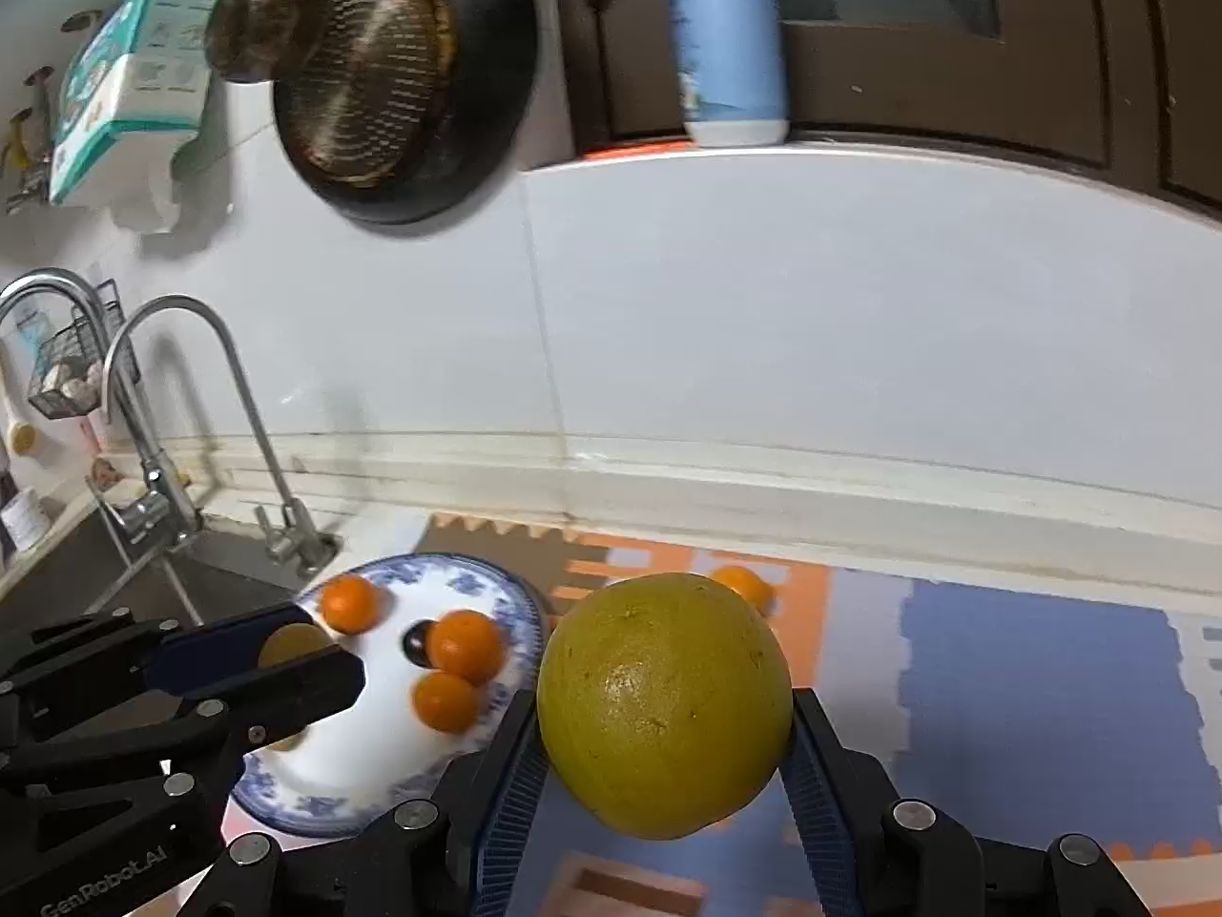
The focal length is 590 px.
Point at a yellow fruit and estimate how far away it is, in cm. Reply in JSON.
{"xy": [662, 681], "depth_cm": 8.8}
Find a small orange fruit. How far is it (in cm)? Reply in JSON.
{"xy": [466, 647], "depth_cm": 28.4}
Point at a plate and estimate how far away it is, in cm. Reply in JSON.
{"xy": [365, 760], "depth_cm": 25.8}
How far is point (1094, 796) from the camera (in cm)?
20.2
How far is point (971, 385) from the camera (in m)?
0.297
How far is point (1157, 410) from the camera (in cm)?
25.7
